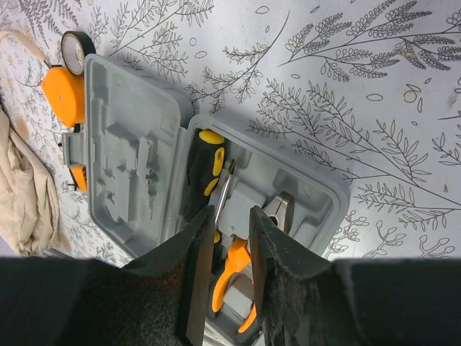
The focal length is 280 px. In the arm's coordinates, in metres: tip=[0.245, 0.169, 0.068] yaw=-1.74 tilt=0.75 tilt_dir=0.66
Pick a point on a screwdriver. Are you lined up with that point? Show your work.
Screwdriver: pixel (207, 154)
Going straight down, the gripper lands at: (277, 178)
Gap right in the picture ≈ -0.047 m
Gap up in the picture ≈ 0.013 m
Picture right, in the arm's axes = (cos(yaw), sin(yaw)) = (cos(-1.74), sin(-1.74)) = (-0.168, -0.986)
Picture up, in the arm's axes = (-sin(yaw), cos(yaw)) = (0.986, -0.168)
Move = gap right × picture right + gap up × picture up = -0.047 × (-0.168, -0.986) + 0.013 × (0.986, -0.168) = (0.021, 0.044) m
New position = tip + move = (0.245, 0.169) + (0.021, 0.044) = (0.266, 0.213) m
Length of the move = √(0.021² + 0.044²) = 0.049 m
Lined up (within 0.02 m)? 0.049 ≥ 0.02, so no
